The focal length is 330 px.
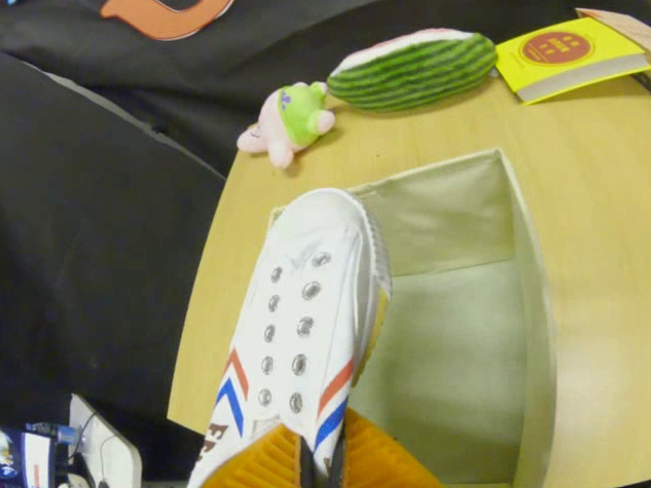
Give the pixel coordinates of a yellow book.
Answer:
(568, 55)

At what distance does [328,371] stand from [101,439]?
0.875m

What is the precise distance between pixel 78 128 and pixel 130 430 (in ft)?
3.715

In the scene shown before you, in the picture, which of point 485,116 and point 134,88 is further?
point 134,88

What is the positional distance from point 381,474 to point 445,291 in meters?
0.278

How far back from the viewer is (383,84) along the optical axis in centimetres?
45.6

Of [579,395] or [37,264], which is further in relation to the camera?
[37,264]

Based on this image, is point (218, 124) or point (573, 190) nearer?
point (573, 190)

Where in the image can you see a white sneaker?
[302, 320]

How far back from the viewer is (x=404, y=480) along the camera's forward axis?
72mm

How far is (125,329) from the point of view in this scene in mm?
855

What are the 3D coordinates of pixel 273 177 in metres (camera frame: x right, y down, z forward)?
(-0.105, -0.157, 0.656)

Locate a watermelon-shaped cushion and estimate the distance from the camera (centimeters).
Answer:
[413, 68], 41.6 centimeters

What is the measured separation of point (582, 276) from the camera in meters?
0.257

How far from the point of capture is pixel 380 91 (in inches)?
18.65

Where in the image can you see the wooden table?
(629, 176)

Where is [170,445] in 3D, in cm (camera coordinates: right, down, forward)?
(-56.8, 81.5, 88.1)

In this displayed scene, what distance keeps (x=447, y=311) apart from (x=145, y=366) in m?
0.995

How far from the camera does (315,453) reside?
0.093 metres

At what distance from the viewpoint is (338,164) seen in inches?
21.89

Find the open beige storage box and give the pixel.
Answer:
[535, 320]

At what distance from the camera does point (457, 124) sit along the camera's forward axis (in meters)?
0.460
